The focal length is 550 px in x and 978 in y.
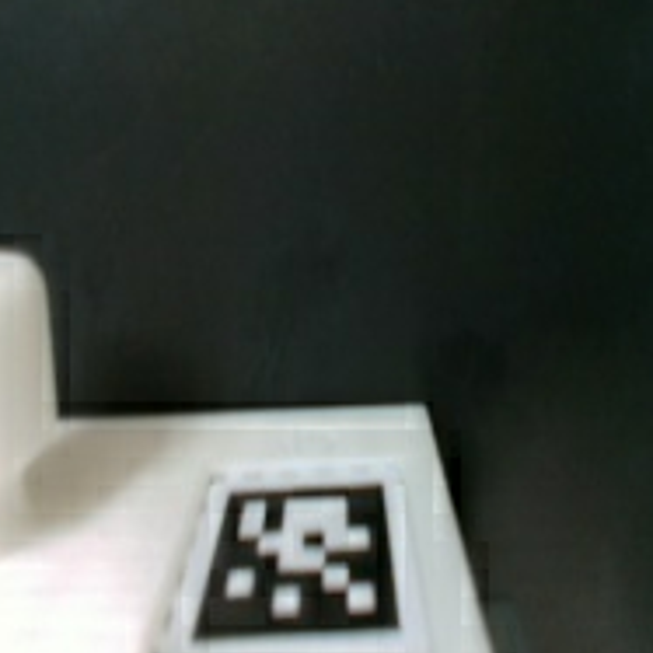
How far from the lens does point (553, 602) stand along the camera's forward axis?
97 mm

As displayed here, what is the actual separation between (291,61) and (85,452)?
44 mm

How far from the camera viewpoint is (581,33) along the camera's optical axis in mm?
81

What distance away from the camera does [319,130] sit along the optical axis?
0.085m

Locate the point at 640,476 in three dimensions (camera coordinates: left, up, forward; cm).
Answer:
(-5.4, -1.5, 9.2)

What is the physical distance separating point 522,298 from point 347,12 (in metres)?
0.037

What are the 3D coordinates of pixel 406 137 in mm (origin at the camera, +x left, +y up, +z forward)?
(-12, 16, 84)

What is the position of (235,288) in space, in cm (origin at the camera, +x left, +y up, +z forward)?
(1.4, 0.3, 8.9)

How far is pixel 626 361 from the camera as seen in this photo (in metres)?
0.089

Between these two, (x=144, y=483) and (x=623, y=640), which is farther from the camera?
(x=623, y=640)

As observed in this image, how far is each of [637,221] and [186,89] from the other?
0.232 ft

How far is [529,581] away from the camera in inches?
3.79

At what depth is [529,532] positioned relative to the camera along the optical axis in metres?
0.095

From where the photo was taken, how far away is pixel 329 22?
0.082 metres

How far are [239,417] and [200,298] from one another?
0.012m

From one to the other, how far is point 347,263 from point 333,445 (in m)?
0.017

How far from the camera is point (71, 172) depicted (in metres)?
0.087

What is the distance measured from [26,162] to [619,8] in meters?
0.090

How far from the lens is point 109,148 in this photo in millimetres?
86
